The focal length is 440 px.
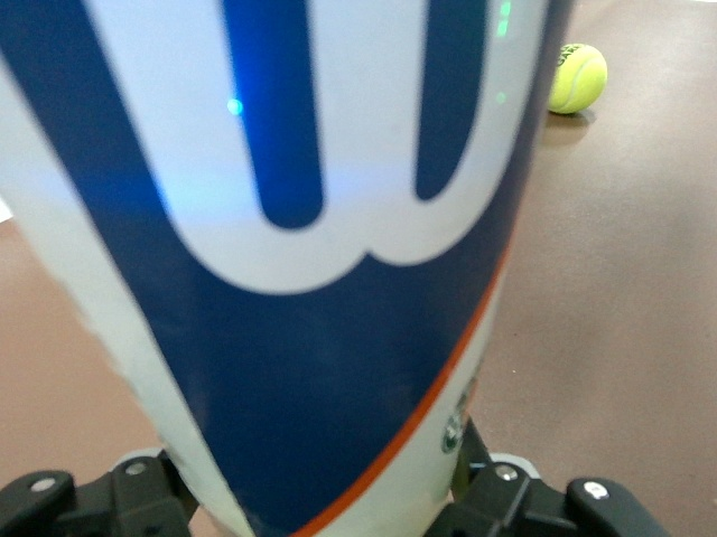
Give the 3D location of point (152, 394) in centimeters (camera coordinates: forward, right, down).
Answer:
(7.6, -3.7, 2.1)

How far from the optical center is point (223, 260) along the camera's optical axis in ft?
0.203

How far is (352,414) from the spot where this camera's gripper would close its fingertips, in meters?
0.093

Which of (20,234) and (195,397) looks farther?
(20,234)

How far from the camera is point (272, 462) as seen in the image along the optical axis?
82 millimetres

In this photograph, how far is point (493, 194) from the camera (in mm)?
74

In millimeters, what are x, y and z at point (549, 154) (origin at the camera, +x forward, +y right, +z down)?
(399, 173, -109)

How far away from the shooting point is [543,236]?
306 millimetres

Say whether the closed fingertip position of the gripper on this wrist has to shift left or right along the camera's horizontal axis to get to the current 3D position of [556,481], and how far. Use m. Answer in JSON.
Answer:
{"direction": "right", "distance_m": 0.091}

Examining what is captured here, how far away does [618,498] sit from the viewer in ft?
0.322

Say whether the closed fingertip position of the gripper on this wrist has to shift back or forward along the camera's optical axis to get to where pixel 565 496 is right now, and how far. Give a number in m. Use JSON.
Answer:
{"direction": "back", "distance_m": 0.057}

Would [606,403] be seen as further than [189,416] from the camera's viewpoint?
Yes

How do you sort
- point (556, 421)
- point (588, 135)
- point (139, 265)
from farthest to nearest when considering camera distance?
point (588, 135) → point (556, 421) → point (139, 265)

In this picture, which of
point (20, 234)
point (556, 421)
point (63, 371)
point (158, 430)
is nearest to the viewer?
point (158, 430)

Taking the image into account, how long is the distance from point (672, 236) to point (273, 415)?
1.070 ft

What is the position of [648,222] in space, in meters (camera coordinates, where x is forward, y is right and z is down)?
(0.313, 0.208, -0.037)

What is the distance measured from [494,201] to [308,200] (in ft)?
0.109

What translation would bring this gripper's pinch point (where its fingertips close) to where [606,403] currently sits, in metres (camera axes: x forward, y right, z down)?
(0.041, 0.127, 0.000)

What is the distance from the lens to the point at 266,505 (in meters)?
0.089

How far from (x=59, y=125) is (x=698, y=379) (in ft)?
0.881

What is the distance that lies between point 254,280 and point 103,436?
7.56 inches

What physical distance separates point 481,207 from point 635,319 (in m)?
0.221

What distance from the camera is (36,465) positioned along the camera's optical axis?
0.194 meters

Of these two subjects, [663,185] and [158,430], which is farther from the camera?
[663,185]

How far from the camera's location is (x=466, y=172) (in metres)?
0.069

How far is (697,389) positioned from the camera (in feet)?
0.684

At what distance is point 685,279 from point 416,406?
10.38 inches
